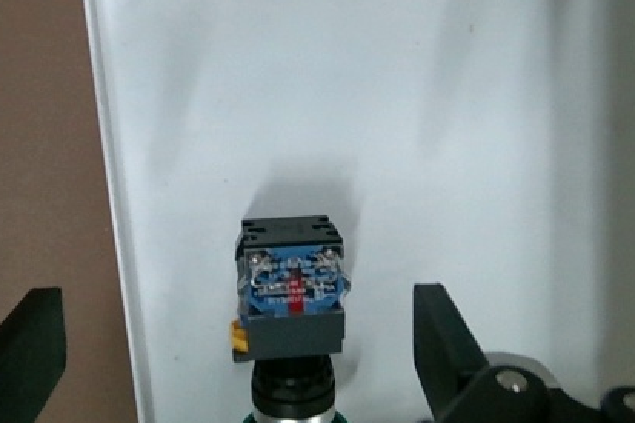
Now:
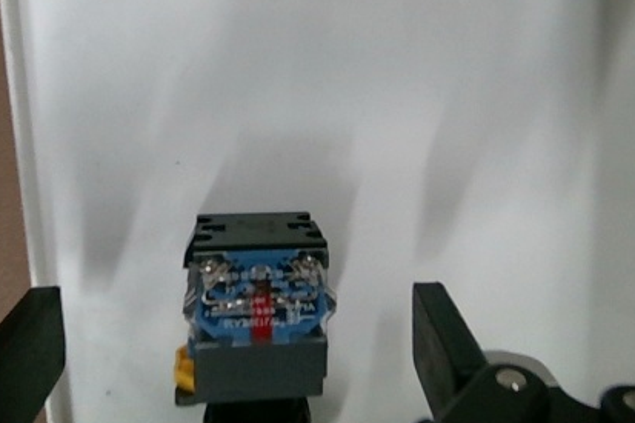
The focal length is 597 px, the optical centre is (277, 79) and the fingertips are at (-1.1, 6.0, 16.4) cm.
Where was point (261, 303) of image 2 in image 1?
[295, 285]
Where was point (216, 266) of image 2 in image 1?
[260, 259]
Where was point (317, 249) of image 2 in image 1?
[335, 245]
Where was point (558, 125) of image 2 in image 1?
[522, 143]
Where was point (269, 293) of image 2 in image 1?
[301, 277]
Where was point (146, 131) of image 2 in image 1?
[202, 157]
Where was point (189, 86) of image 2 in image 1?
[234, 123]
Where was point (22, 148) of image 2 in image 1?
[110, 175]
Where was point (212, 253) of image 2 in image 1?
[258, 249]
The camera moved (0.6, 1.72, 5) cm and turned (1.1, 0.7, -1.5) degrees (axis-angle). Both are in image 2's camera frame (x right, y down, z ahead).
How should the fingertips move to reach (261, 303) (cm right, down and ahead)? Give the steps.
Same point in image 1: (295, 285)
Lens distortion: small, but the parallax is too slight for a reliable depth
Estimated depth ≈ 14.5 cm
Right of the camera = (x - centre x) × depth / focal length = (261 - 277) × 14.5 / 597 = -0.4 cm
Down from the camera = (y - centre y) × depth / focal length = (303 - 79) × 14.5 / 597 = 5.4 cm
From the fingertips = (right, down, depth) - fingertips = (-0.4, 5.4, 14.5) - (-1.1, 6.0, 16.4) = (0.7, -0.6, -1.9) cm
Between the fingers? yes
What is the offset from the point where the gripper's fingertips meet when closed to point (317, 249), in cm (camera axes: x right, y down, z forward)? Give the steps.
Same point in image 1: (335, 245)
Lens distortion: small, but the parallax is too slight for a reliable depth
Estimated depth ≈ 15.1 cm
Right of the camera = (x - centre x) × depth / focal length = (317 - 277) × 15.1 / 597 = 1.0 cm
Down from the camera = (y - centre y) × depth / focal length = (249 - 79) × 15.1 / 597 = 4.3 cm
From the fingertips = (right, down, depth) - fingertips = (1.0, 4.3, 15.1) - (-1.1, 6.0, 16.4) = (2.1, -1.7, -1.3) cm
Between the fingers? maybe
